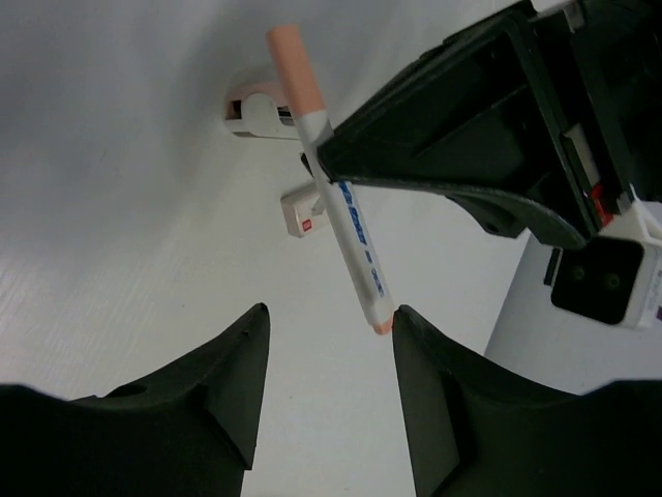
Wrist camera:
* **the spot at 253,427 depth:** 4.6 inches
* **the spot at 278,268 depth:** 12.7 inches
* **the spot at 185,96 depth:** 9.6 inches
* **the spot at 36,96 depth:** 7.8 inches
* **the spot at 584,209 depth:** 6.6 inches
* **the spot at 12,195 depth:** 7.9 inches
